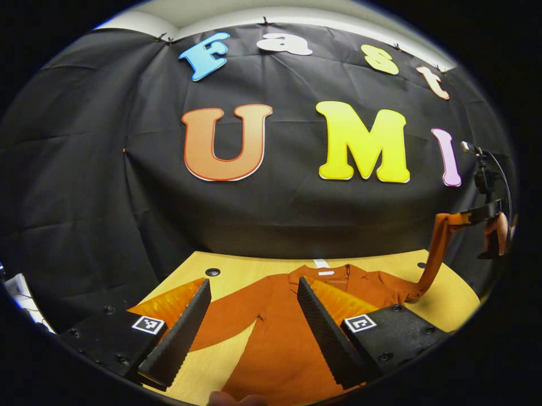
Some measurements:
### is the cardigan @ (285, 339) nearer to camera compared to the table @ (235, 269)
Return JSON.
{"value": true}

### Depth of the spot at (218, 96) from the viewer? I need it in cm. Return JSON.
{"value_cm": 52.6}

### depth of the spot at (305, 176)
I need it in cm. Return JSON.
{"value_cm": 54.9}

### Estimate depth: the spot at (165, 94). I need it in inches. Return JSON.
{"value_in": 19.9}

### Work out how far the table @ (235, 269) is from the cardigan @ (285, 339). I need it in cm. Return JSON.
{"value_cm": 35.3}

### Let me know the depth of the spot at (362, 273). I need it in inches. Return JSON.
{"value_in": 20.9}

